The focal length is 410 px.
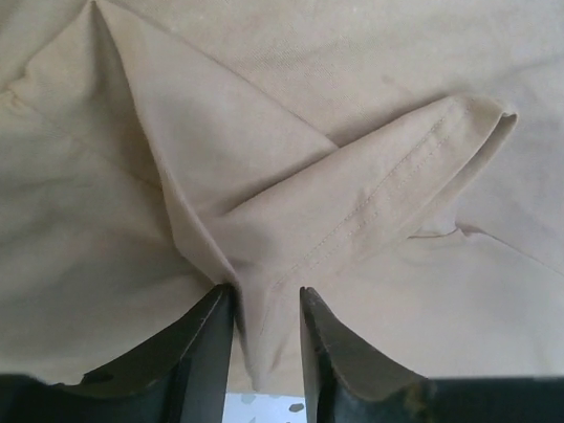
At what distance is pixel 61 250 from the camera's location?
13.5 centimetres

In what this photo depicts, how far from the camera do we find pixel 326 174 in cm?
16.9

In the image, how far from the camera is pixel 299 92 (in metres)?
0.164

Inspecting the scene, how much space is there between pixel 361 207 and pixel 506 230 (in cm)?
14.8

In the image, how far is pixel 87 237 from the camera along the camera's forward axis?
0.452ft

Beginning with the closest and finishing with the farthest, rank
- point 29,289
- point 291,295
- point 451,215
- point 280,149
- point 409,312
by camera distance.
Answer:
1. point 29,289
2. point 280,149
3. point 291,295
4. point 451,215
5. point 409,312

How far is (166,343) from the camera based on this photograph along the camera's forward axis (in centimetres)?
9.0

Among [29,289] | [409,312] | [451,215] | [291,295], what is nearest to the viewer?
[29,289]

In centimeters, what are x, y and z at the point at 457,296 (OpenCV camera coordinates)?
(11.8, 5.7, 27.0)

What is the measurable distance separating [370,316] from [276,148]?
0.122 metres

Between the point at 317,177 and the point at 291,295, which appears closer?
the point at 317,177

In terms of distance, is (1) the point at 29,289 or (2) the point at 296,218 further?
(2) the point at 296,218

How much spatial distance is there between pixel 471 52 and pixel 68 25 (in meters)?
0.180

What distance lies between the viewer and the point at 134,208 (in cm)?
14.2

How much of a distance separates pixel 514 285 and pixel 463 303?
0.058m

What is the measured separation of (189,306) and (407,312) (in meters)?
0.142

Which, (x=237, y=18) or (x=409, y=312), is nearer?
(x=237, y=18)

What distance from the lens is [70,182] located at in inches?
5.04

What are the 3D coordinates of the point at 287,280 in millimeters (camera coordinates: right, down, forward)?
(3, 31, 182)

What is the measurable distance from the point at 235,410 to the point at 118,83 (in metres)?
0.160

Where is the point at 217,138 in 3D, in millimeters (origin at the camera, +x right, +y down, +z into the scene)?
(-23, -26, 146)

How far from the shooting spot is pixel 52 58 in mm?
117

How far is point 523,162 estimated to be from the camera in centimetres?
25.8
